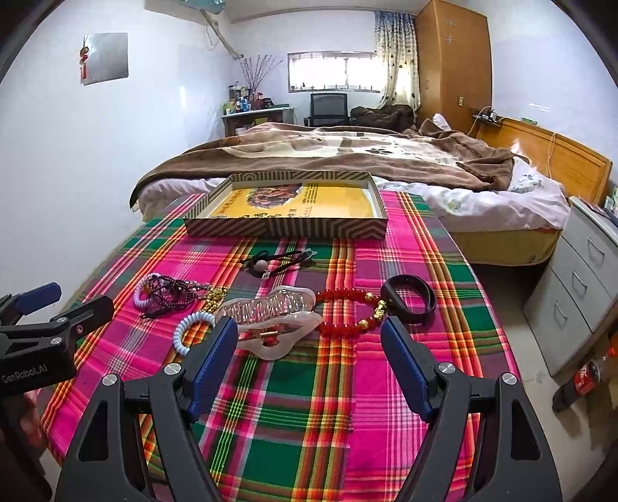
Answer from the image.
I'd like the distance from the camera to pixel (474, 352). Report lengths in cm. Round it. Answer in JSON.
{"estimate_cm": 18}
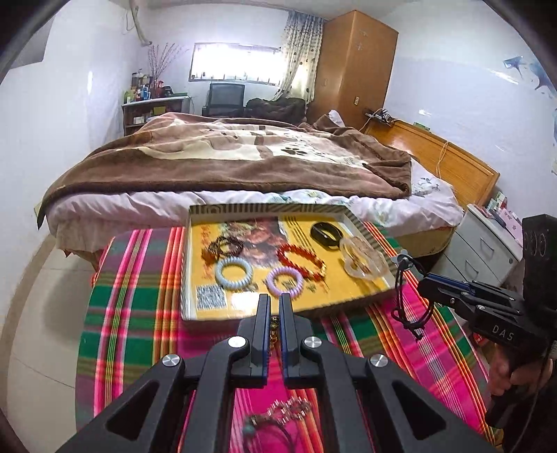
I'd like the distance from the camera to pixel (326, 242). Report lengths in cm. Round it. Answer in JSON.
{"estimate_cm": 38}
